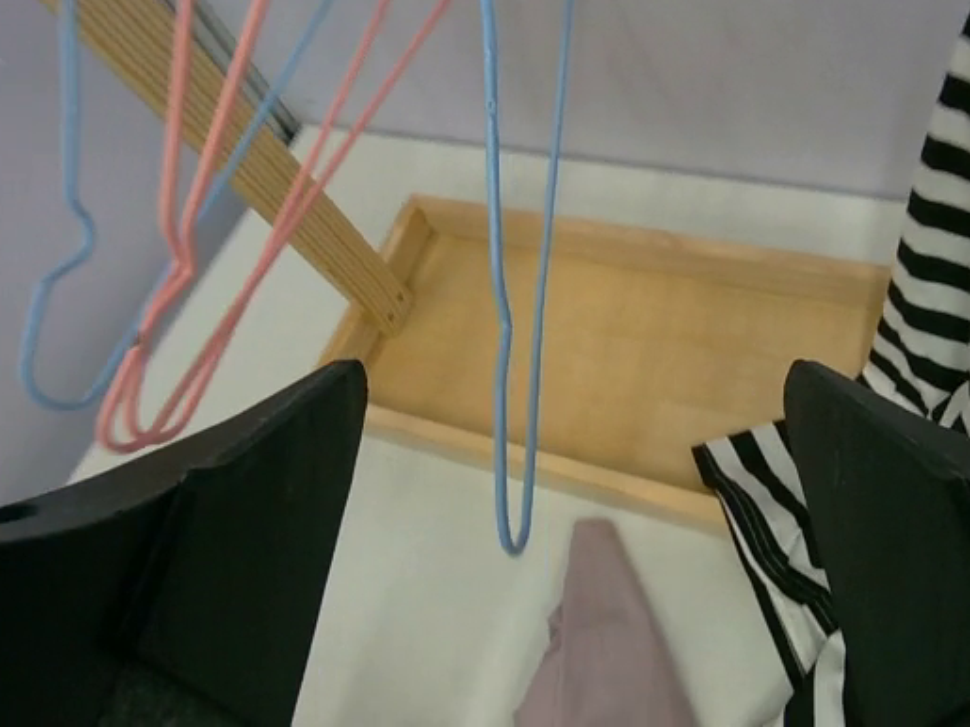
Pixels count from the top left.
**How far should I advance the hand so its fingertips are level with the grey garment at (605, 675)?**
About 0.040 m.

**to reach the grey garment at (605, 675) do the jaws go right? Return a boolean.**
True

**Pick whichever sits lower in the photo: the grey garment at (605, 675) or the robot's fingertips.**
The grey garment at (605, 675).

